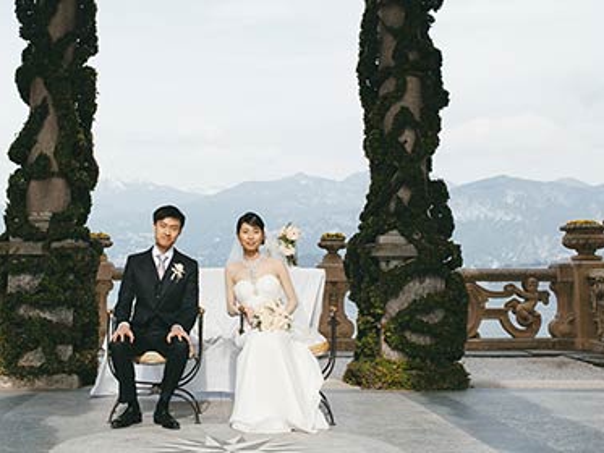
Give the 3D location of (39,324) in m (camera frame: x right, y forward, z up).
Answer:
(-2.67, 6.38, -1.00)

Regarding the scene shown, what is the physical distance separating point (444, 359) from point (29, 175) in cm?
475

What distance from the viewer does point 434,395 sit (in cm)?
648

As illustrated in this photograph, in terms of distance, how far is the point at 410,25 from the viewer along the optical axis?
7.27 meters

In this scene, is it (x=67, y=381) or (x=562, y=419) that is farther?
(x=67, y=381)

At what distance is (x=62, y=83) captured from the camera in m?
6.77

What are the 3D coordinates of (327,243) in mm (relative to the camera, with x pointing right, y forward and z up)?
(436, 11514, -297)

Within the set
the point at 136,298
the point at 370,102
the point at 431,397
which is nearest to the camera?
the point at 136,298

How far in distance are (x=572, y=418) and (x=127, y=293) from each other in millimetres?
3665

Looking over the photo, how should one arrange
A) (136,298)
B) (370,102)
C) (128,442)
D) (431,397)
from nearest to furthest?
(128,442), (136,298), (431,397), (370,102)

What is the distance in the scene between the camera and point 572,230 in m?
11.4

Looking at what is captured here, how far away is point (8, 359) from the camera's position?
636cm

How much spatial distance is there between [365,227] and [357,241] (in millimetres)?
189

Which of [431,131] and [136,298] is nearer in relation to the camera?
[136,298]

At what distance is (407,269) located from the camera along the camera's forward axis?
694 cm

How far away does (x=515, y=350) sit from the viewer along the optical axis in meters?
11.3

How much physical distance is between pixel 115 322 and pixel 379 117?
3.71 m

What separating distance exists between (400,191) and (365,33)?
1.91 m

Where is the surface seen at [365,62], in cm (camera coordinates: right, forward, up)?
(71, 758, 188)

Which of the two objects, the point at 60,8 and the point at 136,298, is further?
the point at 60,8

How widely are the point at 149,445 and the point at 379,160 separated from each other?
4168 millimetres

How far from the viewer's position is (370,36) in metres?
7.53

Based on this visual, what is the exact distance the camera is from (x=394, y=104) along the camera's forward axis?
7.22 meters
